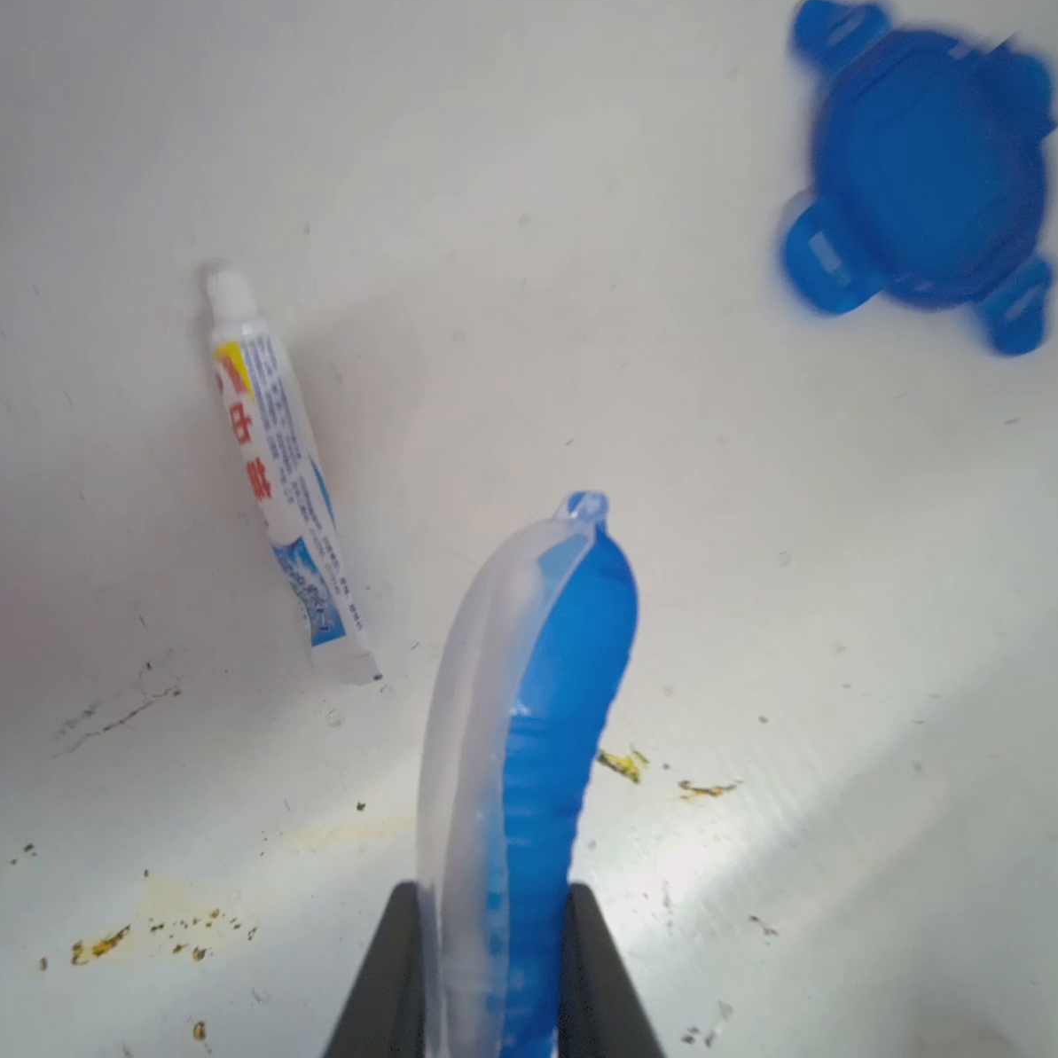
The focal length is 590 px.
the small toothpaste tube @ x=285, y=471 width across: 0.019m
shallower of the blue toothbrush @ x=536, y=694 and the table @ x=152, y=932: the blue toothbrush
